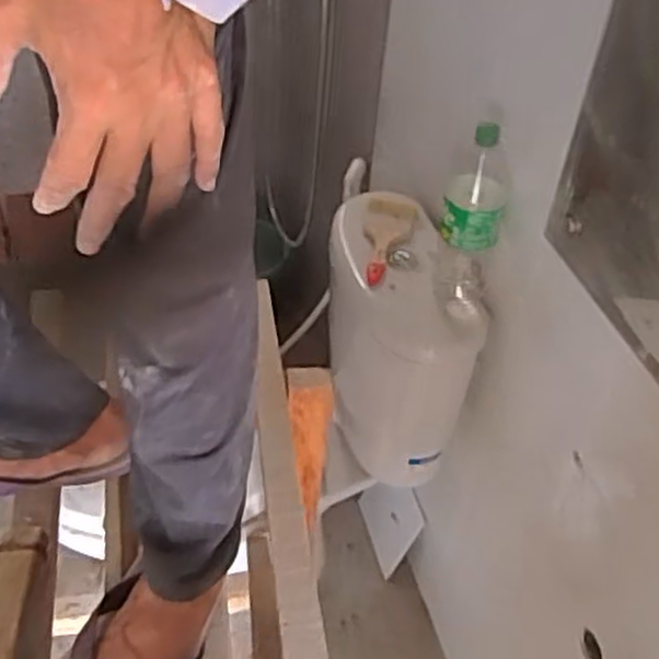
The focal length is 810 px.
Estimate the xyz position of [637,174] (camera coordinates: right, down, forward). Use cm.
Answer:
(28.7, -14.4, 74.5)

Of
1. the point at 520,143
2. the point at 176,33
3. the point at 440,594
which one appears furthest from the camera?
the point at 440,594

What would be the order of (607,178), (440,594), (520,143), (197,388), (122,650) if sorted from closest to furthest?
(197,388) < (122,650) < (607,178) < (520,143) < (440,594)

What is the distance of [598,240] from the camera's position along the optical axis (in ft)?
2.802

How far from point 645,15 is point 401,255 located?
0.523 meters

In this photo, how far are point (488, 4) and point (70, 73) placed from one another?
812 millimetres

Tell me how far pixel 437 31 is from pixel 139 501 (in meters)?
0.843

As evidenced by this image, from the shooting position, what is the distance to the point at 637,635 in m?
0.916

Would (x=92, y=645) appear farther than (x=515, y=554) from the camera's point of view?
No

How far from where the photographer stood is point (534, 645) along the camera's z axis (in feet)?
3.774

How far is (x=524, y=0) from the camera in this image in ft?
3.252

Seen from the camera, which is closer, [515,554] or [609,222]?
[609,222]

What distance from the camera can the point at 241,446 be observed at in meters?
0.590

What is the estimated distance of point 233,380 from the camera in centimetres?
53.0

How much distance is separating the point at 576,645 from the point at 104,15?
3.361 feet

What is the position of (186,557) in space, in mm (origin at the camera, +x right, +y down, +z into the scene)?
(-106, 169, 604)

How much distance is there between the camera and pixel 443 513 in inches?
54.84

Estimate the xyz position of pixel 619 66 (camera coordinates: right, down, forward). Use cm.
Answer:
(27.8, -25.3, 76.4)

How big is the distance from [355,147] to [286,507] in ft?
2.967

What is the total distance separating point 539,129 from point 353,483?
0.646 meters

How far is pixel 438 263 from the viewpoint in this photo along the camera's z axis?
3.765 ft

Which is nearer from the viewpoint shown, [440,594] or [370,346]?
[370,346]

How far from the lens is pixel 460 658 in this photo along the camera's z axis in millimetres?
1396
